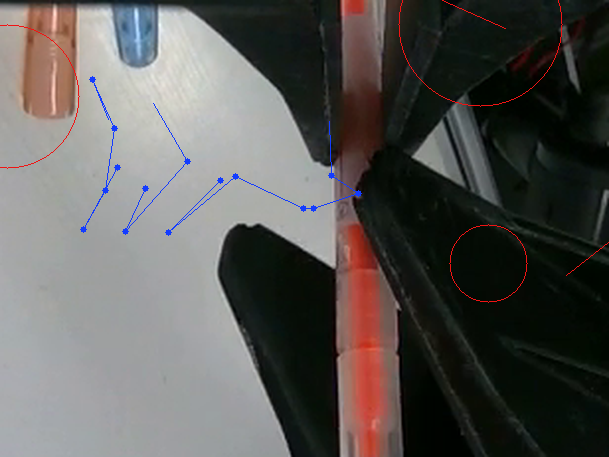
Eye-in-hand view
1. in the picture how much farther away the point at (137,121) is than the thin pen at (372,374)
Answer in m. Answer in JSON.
{"estimate_m": 0.329}
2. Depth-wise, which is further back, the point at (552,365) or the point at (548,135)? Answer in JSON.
{"estimate": "point at (548,135)"}
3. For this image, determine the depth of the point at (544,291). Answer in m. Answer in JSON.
{"estimate_m": 0.144}
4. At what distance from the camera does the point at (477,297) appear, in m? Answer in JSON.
{"estimate_m": 0.131}
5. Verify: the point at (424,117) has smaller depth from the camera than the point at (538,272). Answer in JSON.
{"estimate": true}
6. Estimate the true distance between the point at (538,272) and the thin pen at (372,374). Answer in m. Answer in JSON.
{"estimate_m": 0.040}
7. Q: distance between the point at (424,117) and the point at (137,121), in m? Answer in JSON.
{"estimate_m": 0.363}
